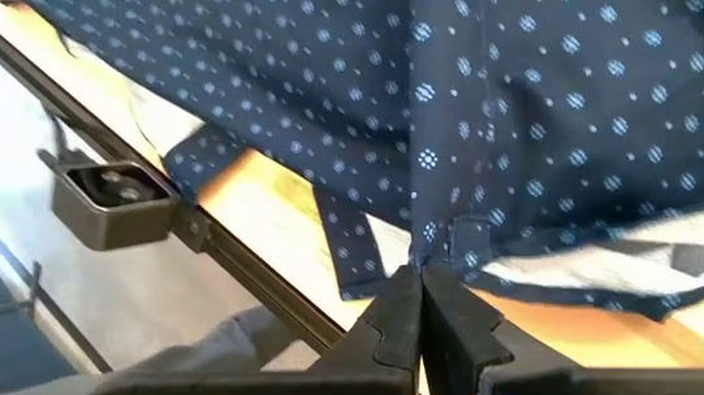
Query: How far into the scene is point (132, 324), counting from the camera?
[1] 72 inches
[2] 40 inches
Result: [1] 72 inches
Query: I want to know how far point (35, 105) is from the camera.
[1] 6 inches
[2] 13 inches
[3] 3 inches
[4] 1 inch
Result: [2] 13 inches
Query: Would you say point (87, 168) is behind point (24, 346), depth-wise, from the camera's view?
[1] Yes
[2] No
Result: [2] No
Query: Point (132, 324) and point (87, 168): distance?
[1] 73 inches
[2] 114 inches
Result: [1] 73 inches
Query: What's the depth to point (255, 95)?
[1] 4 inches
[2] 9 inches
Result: [2] 9 inches
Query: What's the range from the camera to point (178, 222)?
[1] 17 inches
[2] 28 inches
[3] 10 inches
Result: [3] 10 inches
